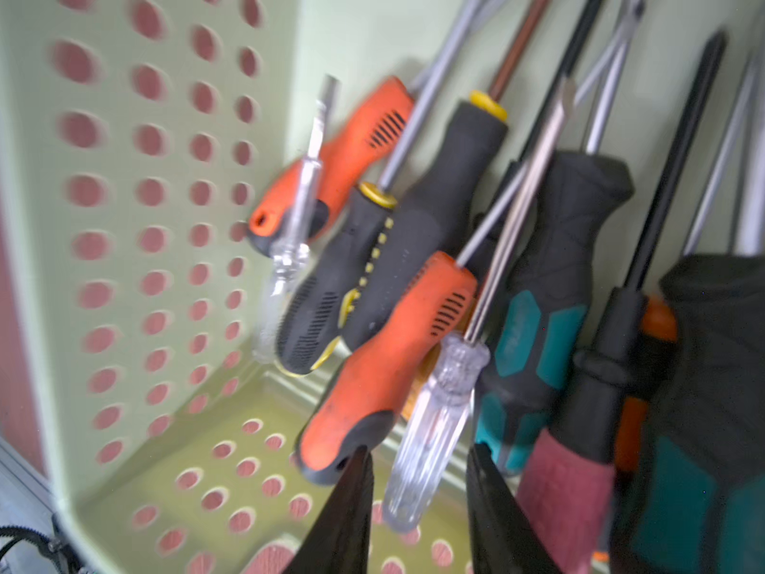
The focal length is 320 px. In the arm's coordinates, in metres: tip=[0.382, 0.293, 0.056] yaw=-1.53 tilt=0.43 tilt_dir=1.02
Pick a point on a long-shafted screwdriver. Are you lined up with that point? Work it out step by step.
Long-shafted screwdriver: pixel (315, 317)
Spot straight below the gripper: (435, 452)
Error right in the picture ≈ -0.056 m
Error up in the picture ≈ 0.030 m
Picture right, in the arm's axes = (cos(yaw), sin(yaw)) = (cos(-1.53), sin(-1.53)) = (0.041, -0.999)
Picture up, in the arm's axes = (-sin(yaw), cos(yaw)) = (0.999, 0.041)
Move = error right × picture right + error up × picture up = -0.056 × (0.041, -0.999) + 0.030 × (0.999, 0.041) = (0.028, 0.057) m
Goal = tip + move = (0.382, 0.293) + (0.028, 0.057) = (0.410, 0.350) m
Distance to move = √(0.028² + 0.057²) = 0.064 m
Lined up (within 0.02 m)? 0.064 ≥ 0.02, so no
